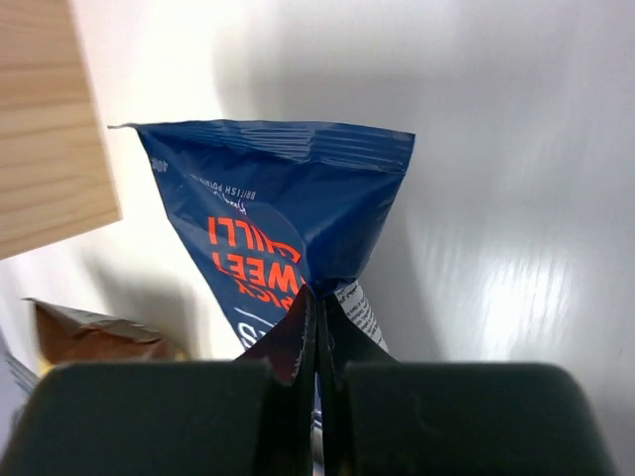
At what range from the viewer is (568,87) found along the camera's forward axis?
12.7 centimetres

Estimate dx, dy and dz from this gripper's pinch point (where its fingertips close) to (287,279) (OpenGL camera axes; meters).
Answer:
(-0.010, 0.006, 0.011)

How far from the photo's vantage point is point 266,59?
7.38 inches

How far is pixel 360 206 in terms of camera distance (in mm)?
118

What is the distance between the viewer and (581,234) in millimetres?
140

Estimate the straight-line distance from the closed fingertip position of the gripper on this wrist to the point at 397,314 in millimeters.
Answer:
66

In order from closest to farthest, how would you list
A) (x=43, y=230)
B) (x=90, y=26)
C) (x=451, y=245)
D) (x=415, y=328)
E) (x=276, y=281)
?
(x=276, y=281)
(x=451, y=245)
(x=415, y=328)
(x=90, y=26)
(x=43, y=230)

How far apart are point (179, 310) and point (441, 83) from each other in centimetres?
26.5

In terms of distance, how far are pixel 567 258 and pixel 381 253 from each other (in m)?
0.078

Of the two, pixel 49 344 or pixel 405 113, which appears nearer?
pixel 405 113

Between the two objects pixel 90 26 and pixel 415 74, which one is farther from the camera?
pixel 90 26

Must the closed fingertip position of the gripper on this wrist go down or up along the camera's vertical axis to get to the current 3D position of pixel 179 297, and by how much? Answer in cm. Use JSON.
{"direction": "down", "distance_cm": 2.5}

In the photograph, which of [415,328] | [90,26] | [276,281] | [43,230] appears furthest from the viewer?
[43,230]

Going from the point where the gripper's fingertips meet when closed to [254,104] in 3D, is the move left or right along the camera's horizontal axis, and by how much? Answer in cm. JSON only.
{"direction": "left", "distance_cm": 3.3}

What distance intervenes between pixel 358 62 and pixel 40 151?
0.231m

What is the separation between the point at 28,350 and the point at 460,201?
0.765 m

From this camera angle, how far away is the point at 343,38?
0.162 m

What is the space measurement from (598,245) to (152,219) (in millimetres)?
277

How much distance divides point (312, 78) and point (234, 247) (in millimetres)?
87

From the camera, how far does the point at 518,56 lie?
0.132m

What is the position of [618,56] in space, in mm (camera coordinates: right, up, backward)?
(91, 57, -118)

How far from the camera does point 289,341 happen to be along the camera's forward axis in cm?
9.0

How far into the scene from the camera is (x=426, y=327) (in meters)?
0.191

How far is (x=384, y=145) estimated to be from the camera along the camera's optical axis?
12.2 cm

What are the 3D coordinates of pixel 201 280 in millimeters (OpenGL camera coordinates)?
(-88, -28, -285)

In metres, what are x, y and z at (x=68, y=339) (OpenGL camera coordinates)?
(-0.208, -0.080, -0.316)

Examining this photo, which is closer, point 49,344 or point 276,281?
point 276,281
